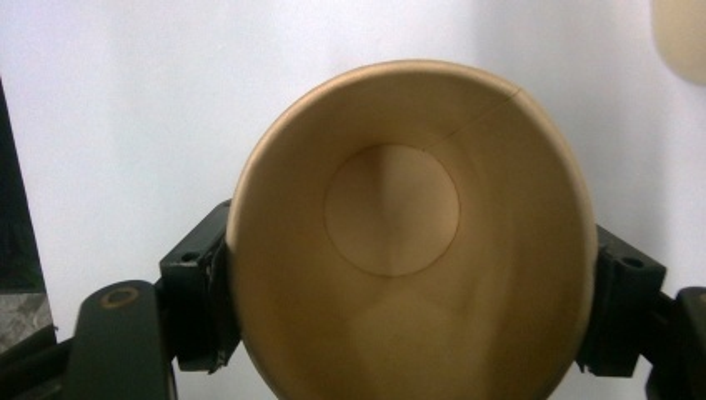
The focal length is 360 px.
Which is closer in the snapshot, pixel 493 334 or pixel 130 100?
pixel 493 334

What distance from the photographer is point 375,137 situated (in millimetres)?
103

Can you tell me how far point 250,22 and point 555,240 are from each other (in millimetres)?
145

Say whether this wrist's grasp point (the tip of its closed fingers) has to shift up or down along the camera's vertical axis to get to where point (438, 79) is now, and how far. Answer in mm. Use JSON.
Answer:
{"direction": "up", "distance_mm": 25}

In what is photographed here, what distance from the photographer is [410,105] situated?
7.2cm

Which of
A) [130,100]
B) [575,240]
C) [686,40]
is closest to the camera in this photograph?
[575,240]

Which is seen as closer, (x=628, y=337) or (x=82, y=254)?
(x=628, y=337)

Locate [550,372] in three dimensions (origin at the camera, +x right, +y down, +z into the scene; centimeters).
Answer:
(3.3, 2.9, 6.0)

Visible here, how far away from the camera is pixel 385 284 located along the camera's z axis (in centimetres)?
13.0

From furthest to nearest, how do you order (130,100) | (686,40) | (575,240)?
(130,100), (686,40), (575,240)

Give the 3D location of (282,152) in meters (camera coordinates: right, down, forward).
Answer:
(-0.012, -0.008, 0.064)

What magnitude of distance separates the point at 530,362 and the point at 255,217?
0.056m

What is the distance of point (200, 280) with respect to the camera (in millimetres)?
61

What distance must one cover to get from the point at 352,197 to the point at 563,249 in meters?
0.081

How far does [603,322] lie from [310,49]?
138 millimetres

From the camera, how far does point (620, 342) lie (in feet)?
0.216

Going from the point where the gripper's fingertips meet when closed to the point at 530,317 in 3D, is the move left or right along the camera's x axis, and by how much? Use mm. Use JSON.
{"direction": "right", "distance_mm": 26}

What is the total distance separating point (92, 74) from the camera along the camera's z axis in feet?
0.525

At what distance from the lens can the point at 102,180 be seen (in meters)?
0.165

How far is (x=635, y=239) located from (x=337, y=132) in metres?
0.143

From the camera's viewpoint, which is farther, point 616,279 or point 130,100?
point 130,100

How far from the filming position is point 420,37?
148 mm

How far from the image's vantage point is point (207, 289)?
62 millimetres

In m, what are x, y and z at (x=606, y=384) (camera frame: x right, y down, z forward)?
(0.109, 0.079, 0.154)

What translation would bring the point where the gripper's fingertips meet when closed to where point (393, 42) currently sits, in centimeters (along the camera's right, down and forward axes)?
(0.8, -7.2, 3.7)

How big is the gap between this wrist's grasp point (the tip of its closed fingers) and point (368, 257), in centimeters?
3.1

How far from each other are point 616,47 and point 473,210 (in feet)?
0.331
